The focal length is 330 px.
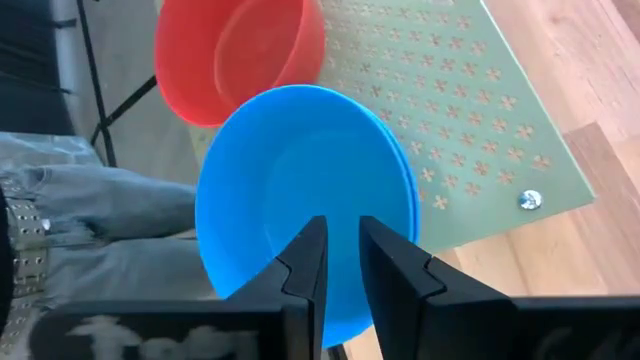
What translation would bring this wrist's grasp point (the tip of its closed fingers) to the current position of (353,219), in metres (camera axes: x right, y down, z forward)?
(0.007, 0.002, 0.055)

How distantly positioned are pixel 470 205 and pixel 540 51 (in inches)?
7.39

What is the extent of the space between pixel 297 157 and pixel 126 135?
6.938 feet

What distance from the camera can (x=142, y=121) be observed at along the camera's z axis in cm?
187.6

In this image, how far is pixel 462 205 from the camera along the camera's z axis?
16.4cm

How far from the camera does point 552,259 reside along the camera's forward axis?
0.254 m

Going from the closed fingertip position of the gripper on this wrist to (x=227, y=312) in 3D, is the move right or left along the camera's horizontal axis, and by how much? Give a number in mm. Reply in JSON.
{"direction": "left", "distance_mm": 20}

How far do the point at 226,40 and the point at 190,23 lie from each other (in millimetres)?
27

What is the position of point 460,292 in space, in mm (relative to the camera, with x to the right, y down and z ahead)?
(27, 22, 61)

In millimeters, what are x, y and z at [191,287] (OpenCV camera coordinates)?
(-292, 251, 744)

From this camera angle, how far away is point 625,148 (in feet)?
0.775

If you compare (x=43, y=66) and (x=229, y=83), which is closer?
(x=229, y=83)

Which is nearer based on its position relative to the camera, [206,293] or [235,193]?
[235,193]

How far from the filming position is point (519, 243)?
0.870 ft

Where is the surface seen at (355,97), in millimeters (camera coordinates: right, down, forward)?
(22, -48, 196)

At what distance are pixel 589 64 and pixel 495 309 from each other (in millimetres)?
297

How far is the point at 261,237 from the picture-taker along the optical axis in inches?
7.19

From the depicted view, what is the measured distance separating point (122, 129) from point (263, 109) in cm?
217.0

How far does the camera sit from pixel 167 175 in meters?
1.734

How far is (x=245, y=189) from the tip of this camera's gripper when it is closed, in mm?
86

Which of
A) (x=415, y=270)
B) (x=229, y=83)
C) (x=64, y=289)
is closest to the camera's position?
(x=415, y=270)

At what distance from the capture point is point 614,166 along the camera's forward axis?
23.8 cm

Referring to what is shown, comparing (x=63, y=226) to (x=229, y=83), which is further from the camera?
(x=63, y=226)

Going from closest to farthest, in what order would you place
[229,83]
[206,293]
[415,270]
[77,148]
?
1. [415,270]
2. [229,83]
3. [206,293]
4. [77,148]

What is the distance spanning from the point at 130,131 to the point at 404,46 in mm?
2110

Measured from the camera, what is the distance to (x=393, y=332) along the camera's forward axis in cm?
7.7

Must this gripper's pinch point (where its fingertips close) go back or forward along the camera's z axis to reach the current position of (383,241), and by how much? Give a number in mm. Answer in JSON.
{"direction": "back", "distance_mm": 23}
